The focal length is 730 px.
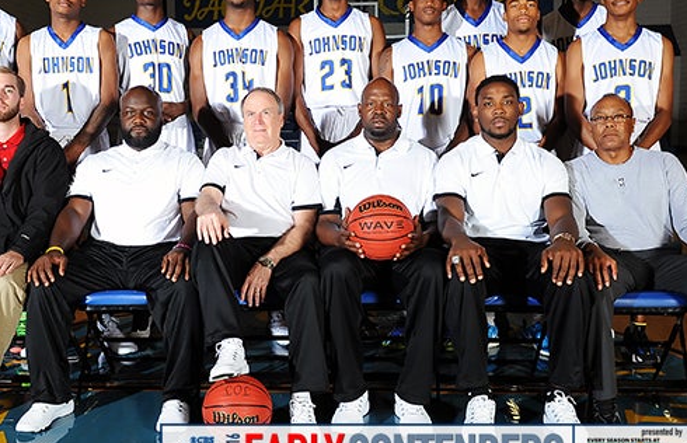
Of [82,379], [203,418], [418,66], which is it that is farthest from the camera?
[418,66]

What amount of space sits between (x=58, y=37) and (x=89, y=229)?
4.17ft

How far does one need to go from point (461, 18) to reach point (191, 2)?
470 inches

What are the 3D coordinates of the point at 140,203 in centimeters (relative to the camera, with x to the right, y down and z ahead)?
(-85, -7, 305)

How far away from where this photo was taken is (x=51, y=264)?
9.03ft

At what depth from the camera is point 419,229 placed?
291 centimetres

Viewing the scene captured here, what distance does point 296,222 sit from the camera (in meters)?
3.00

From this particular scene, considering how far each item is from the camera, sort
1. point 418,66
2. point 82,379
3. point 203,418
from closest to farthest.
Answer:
1. point 203,418
2. point 82,379
3. point 418,66

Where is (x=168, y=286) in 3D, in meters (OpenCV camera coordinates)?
(-0.65, 0.24, 2.72)

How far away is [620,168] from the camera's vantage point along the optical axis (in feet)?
10.1

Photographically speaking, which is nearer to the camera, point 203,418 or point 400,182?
point 203,418

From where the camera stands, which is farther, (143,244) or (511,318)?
(511,318)

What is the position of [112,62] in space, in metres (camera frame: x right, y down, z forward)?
(-1.22, -0.84, 3.83)

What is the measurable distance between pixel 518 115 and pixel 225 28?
1725 millimetres

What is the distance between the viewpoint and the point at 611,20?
370cm

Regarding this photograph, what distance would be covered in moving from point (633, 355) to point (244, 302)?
1858 mm

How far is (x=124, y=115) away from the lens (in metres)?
3.11

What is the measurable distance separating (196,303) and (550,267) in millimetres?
1295

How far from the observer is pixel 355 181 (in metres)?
3.08

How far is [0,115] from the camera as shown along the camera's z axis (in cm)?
307

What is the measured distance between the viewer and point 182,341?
8.71 feet

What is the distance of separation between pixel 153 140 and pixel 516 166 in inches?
61.0
